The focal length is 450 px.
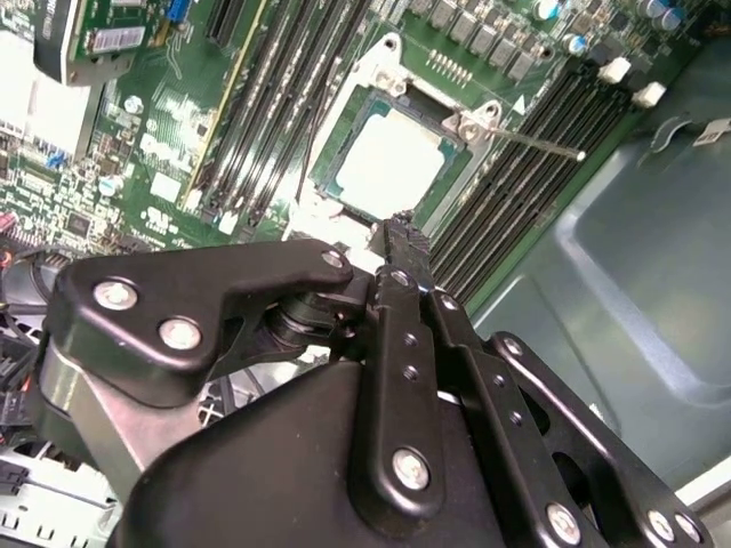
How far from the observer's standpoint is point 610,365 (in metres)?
0.17

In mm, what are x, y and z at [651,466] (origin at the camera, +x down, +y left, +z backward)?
(60, -87, -136)

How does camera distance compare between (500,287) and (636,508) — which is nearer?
(636,508)

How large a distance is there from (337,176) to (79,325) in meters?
0.17

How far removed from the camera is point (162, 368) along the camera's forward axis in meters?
0.07

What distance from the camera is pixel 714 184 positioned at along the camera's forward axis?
16.6 cm

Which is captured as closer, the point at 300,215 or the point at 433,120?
the point at 433,120

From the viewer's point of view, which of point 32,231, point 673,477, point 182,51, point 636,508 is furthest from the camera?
point 32,231

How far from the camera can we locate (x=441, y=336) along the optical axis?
4.57 inches

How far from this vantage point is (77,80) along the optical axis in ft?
0.50

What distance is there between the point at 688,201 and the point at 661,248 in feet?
0.07

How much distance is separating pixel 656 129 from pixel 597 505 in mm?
177

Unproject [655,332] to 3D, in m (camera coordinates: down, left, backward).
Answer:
(0.022, -0.103, -0.159)

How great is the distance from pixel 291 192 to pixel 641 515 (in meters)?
0.19

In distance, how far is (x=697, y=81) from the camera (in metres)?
0.19

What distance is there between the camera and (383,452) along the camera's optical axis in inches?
2.55

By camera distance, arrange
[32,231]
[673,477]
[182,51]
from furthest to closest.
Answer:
[32,231]
[182,51]
[673,477]

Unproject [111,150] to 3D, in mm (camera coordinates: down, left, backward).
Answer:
(-60, 127, -225)

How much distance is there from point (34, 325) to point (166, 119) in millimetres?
174

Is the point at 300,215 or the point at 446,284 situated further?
the point at 446,284

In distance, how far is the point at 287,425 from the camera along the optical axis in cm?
7.0

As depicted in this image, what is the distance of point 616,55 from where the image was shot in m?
0.19

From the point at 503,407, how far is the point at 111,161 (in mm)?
220
